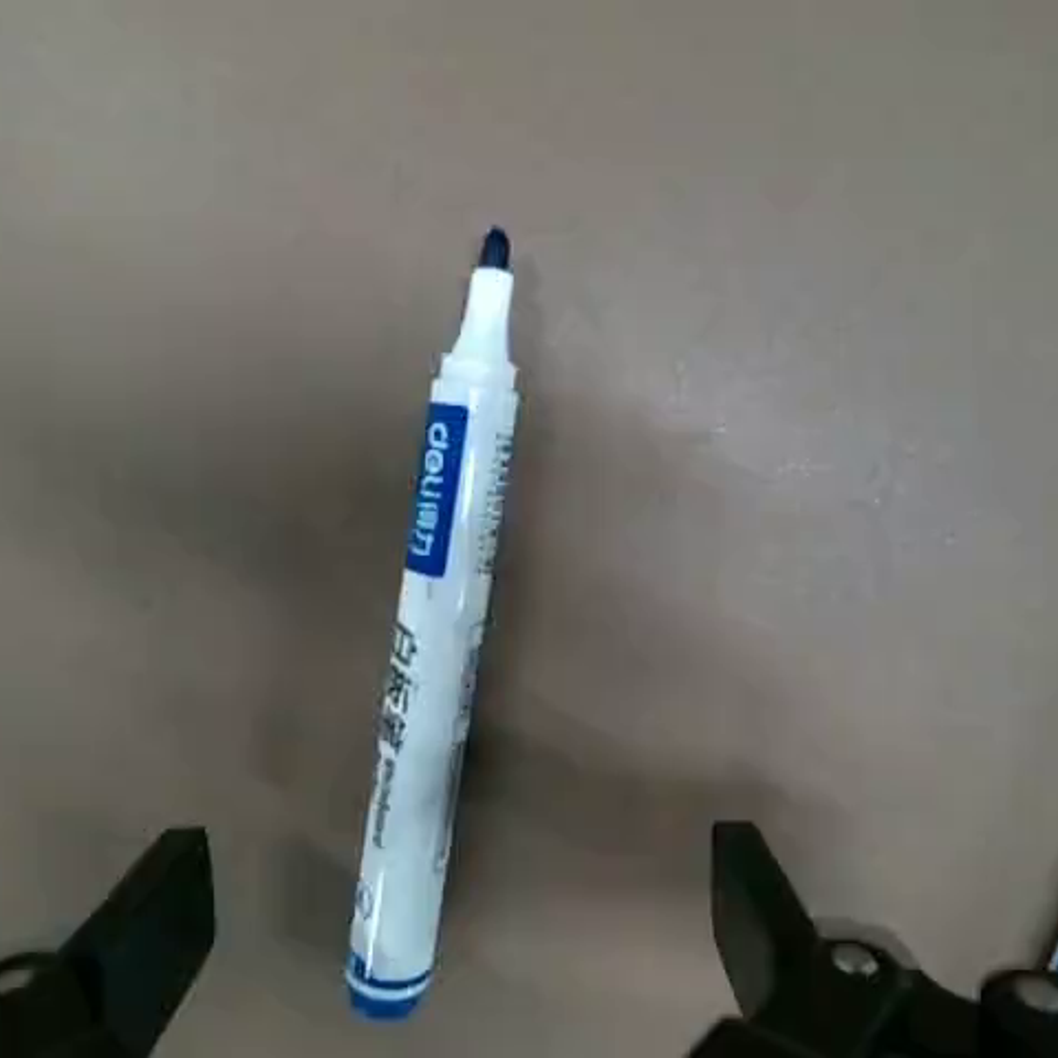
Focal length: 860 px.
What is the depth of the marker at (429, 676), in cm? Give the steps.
Actual size ≈ 13.7 cm
Edge pixels: (378, 1016), (498, 230)
Apparent size = √((498 - 378)² + (1016 - 230)²) = 795 px
Distance from the camera = focal length × actual size / apparent size = 860 × 13.7 / 795 = 14.8 cm
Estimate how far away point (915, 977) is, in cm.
9.4
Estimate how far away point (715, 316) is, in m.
0.15
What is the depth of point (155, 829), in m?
0.16
